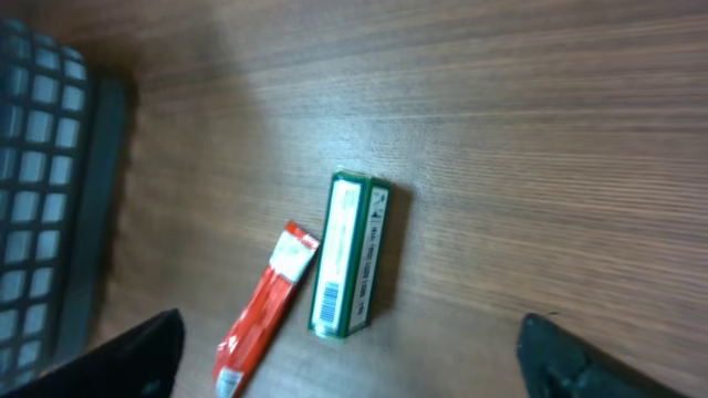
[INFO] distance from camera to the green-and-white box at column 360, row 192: 19.7 centimeters
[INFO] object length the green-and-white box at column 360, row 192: 9.1 centimeters
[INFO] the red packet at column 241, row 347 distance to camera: 25.4 centimeters
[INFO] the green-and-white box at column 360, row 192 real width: 3.4 centimeters
